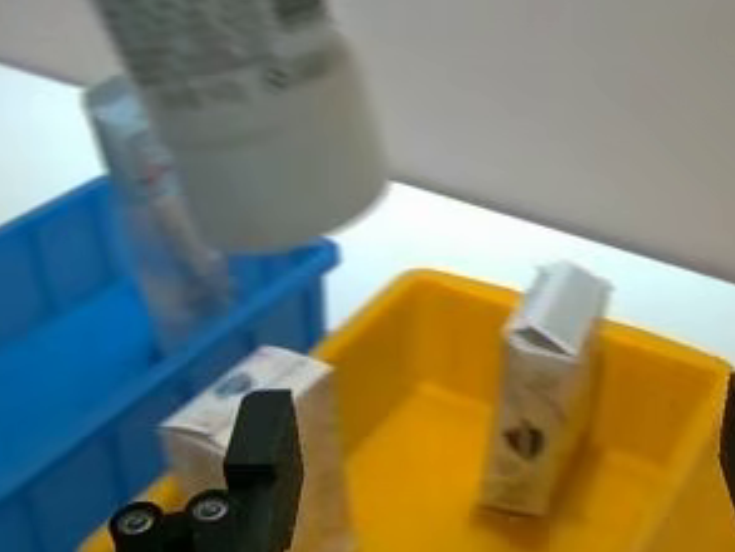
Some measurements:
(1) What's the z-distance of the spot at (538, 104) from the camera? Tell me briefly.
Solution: Depth: 653mm.
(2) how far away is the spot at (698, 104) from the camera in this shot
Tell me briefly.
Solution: Roughly 587mm from the viewpoint.
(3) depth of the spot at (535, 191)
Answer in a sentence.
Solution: It's roughly 687mm from the lens.
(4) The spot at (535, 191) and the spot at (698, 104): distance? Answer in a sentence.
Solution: My estimate is 138mm.
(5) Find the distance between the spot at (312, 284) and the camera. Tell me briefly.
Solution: Looks like 533mm.
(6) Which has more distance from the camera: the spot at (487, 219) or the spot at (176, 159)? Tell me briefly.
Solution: Looks like the spot at (487, 219).
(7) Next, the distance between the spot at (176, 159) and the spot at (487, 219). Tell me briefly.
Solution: Around 497mm.
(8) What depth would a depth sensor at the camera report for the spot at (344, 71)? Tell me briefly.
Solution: 212mm, roughly.
